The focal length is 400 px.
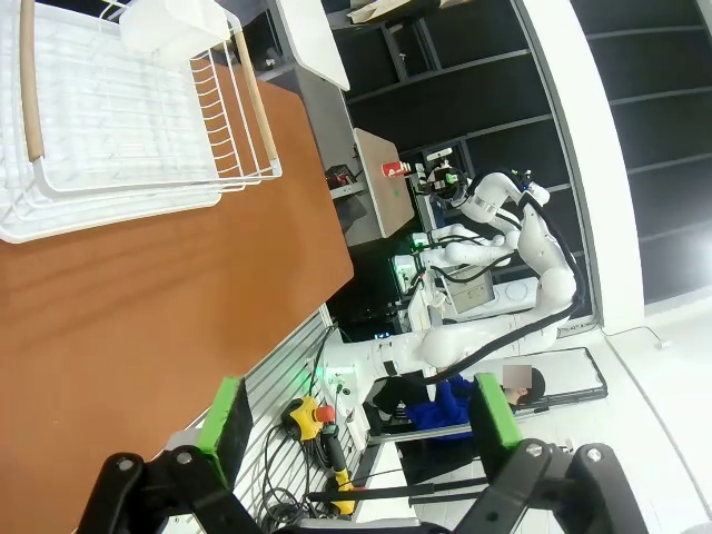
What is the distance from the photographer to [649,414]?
6.988 ft

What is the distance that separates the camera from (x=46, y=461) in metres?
0.278

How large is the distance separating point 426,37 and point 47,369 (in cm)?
508.0

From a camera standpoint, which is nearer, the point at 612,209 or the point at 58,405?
the point at 58,405

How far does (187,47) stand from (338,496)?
2.852 ft

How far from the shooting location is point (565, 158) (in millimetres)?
3780

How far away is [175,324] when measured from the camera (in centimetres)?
51.3

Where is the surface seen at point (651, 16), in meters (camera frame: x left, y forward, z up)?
(-3.347, 2.958, 2.906)

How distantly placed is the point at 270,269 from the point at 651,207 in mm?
4450

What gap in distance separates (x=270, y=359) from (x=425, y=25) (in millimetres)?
4793

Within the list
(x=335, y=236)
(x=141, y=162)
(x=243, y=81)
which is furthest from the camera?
(x=335, y=236)

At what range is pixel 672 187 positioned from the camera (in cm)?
340.3

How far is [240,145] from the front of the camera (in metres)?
0.769

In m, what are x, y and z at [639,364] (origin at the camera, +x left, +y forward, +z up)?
(-2.394, 2.756, -0.767)

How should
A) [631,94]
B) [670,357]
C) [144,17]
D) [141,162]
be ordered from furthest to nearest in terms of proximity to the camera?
[631,94], [670,357], [141,162], [144,17]

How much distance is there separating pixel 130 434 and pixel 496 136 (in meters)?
4.720

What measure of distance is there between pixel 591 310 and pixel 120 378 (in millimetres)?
4543

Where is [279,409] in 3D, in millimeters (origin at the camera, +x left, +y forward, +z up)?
(165, 841, -299)

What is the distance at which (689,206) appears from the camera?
3.369m

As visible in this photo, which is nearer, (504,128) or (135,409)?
(135,409)

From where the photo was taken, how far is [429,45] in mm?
4284

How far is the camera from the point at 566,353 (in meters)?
3.368

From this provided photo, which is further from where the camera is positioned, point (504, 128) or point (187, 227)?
point (504, 128)
